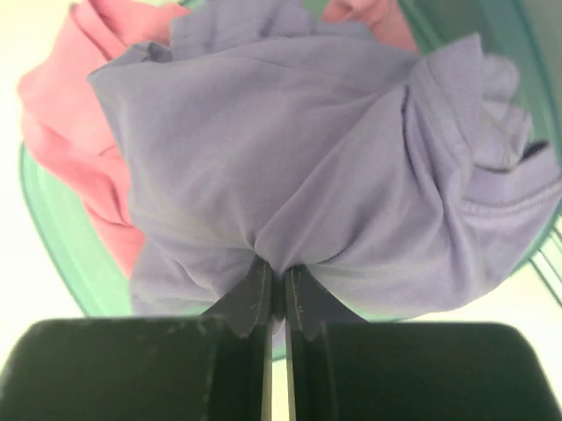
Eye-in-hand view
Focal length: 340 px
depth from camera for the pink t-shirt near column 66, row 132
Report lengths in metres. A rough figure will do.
0.25
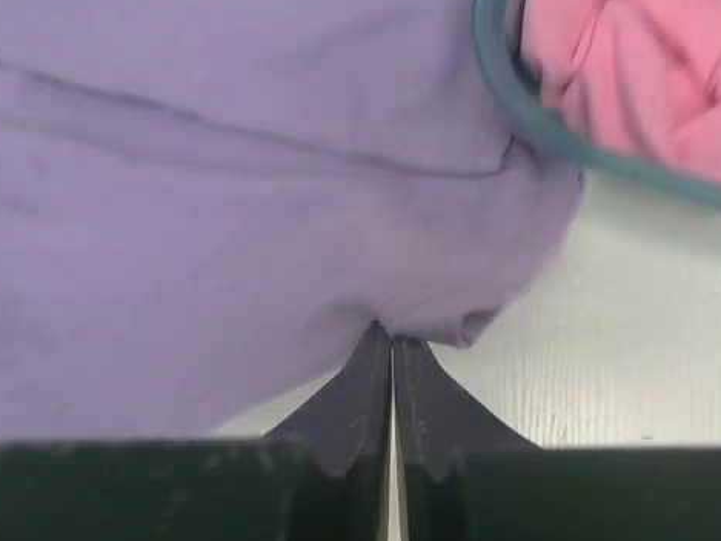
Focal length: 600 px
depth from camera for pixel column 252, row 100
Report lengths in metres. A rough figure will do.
0.35
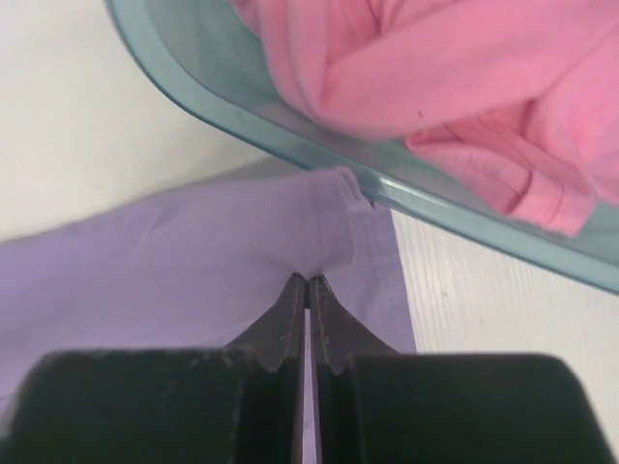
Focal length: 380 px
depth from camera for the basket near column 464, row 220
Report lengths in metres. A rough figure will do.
0.18
